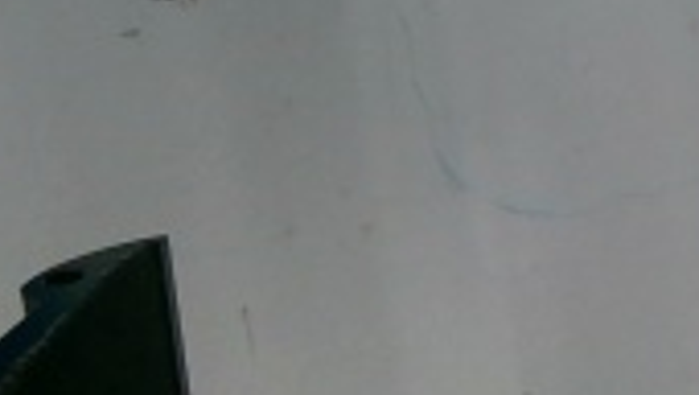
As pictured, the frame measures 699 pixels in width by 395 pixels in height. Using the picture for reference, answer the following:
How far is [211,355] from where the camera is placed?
268mm

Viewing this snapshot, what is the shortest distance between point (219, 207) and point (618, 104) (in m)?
0.118

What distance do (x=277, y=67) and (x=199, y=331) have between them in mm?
79

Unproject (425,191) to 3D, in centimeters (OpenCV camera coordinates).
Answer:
(2.3, -0.2, 25.8)

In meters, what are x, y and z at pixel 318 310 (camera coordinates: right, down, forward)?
(-0.008, 0.033, 0.263)

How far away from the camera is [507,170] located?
0.834 ft

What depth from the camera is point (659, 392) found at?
0.253 meters

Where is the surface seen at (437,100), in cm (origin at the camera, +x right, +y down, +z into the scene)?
(2.6, -2.8, 25.6)

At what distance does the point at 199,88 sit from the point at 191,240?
4.3 cm

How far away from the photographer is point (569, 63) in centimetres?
25.0

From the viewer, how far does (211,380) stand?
0.268m

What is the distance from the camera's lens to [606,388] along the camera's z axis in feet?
0.836

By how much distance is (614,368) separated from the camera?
0.254 meters

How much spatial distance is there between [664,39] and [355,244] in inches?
4.20

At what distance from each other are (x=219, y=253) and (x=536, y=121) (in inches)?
3.87

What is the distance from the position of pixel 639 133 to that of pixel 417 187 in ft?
0.216

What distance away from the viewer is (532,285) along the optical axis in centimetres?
25.5

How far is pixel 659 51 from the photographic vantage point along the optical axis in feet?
0.810
